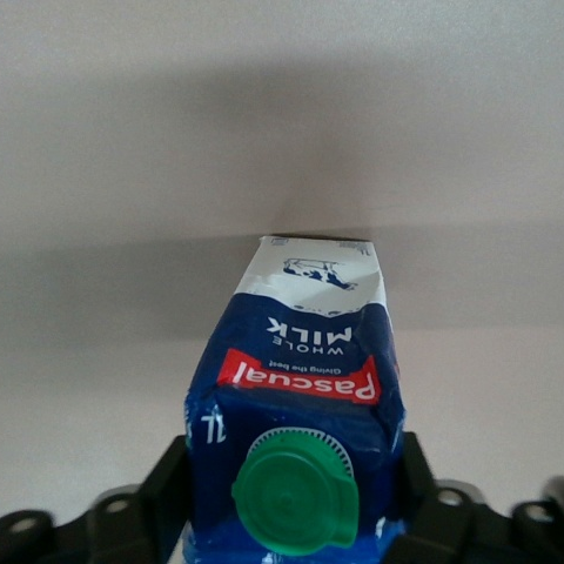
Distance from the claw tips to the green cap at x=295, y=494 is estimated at 43 mm.
